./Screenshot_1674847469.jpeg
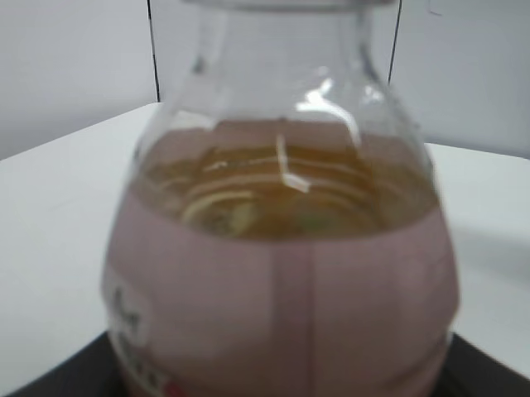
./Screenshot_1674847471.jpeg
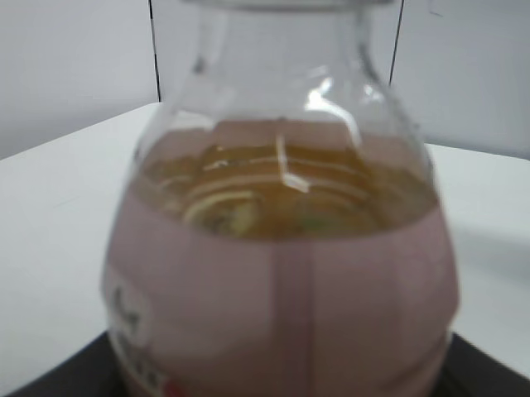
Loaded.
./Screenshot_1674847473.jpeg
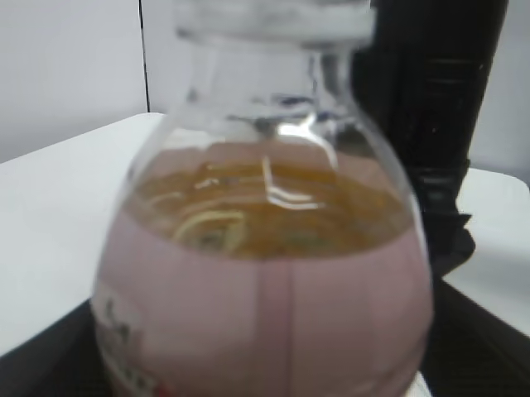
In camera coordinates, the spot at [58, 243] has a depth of 0.290 m.
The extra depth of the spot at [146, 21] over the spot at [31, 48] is 0.117 m.
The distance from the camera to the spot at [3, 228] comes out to 0.297 m.
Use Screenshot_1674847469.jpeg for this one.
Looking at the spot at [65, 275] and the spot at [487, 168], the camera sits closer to the spot at [65, 275].
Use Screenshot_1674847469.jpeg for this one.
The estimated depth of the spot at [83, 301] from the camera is 0.239 m.
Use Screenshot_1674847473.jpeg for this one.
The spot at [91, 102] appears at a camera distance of 0.512 m.
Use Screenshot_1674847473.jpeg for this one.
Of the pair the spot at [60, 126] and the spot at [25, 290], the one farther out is the spot at [60, 126].
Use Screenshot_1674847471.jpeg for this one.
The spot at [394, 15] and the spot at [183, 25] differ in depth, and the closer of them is the spot at [394, 15].
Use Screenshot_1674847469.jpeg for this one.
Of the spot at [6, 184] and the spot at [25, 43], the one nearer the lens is the spot at [6, 184].
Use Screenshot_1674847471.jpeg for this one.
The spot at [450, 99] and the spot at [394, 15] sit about 0.106 m from each other.
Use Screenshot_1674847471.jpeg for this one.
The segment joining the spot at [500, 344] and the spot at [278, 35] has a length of 0.369 m.
